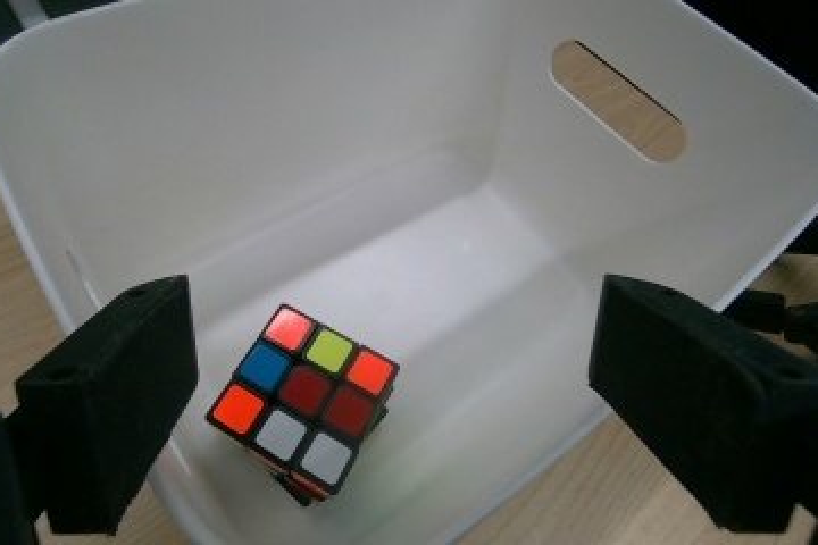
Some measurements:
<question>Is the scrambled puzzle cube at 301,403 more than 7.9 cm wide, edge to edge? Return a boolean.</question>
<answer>False</answer>
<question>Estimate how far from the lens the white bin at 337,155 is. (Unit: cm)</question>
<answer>About 28.7 cm.</answer>
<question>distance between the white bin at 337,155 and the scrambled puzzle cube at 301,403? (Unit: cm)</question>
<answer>Just about 15.4 cm.</answer>
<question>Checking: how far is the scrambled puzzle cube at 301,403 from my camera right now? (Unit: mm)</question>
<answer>It's 189 mm away.</answer>
